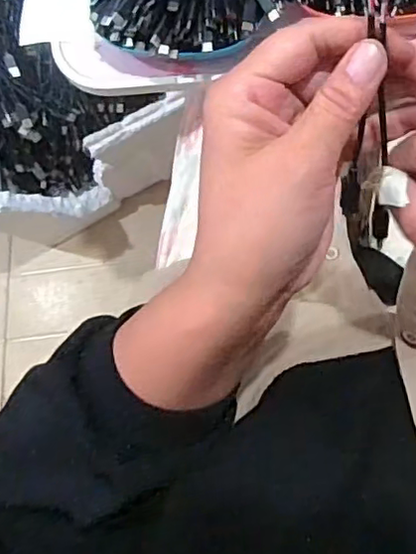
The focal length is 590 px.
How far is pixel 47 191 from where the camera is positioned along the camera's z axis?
0.94m

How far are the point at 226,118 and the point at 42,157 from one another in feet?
2.31

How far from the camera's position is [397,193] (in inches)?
9.87

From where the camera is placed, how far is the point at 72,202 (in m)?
0.94

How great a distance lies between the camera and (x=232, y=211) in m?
0.23

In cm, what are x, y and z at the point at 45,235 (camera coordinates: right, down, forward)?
(-25.5, -7.8, 100.0)

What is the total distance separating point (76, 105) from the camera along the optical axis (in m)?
0.83

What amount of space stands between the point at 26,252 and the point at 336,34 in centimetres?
85.4

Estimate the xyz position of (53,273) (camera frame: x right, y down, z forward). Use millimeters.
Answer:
(-240, -19, 1009)

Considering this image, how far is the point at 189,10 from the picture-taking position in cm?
39.3

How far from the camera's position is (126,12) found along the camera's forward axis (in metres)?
0.39

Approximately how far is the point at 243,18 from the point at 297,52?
0.20 metres

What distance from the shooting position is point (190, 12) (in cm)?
39.3

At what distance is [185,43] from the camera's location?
1.320 feet

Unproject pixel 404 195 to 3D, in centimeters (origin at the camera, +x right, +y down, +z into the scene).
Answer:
(8.6, -3.6, 25.0)
